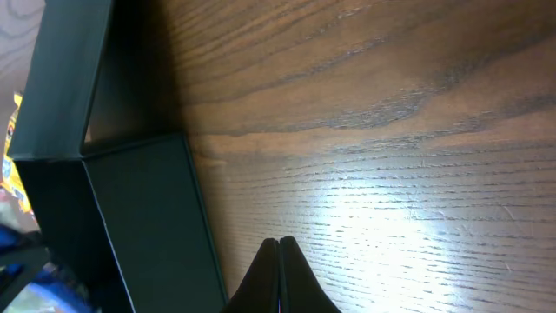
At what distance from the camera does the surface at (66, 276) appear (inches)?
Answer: 12.5
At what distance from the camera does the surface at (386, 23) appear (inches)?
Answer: 5.1
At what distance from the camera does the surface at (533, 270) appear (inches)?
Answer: 4.8
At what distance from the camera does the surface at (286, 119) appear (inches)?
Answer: 7.0
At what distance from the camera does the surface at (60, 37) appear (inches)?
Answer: 9.3
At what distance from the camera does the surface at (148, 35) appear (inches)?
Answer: 9.2
